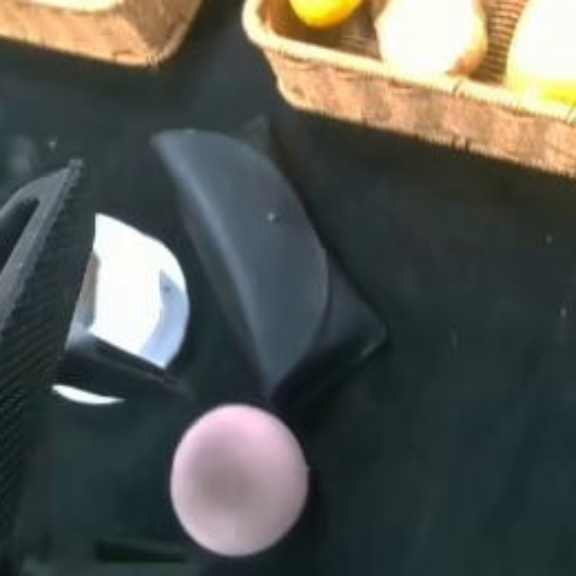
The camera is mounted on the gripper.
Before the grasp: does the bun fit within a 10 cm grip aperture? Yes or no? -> yes
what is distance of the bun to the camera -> 33.8 cm
